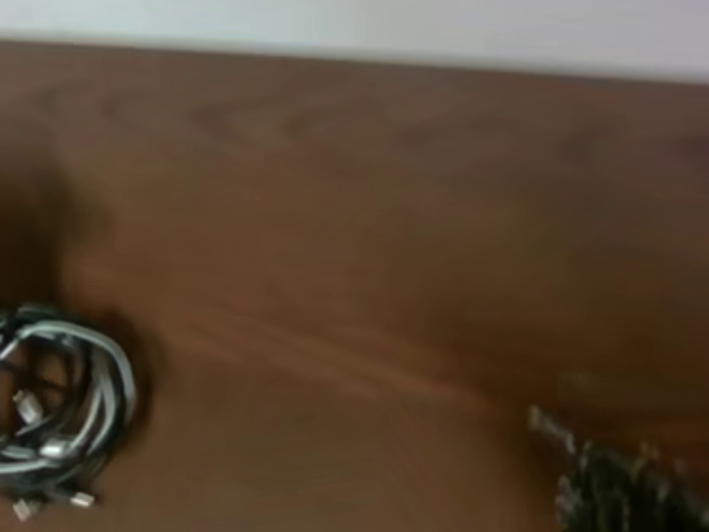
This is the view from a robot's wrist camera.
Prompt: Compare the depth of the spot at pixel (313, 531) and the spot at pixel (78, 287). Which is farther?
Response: spot at pixel (78, 287)

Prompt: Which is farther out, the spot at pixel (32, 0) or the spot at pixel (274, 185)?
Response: spot at pixel (32, 0)

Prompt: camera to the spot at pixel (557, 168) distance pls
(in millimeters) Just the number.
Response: 530

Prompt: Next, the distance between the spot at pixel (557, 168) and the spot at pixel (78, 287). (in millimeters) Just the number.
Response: 406

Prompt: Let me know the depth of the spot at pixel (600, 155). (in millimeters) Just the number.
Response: 535

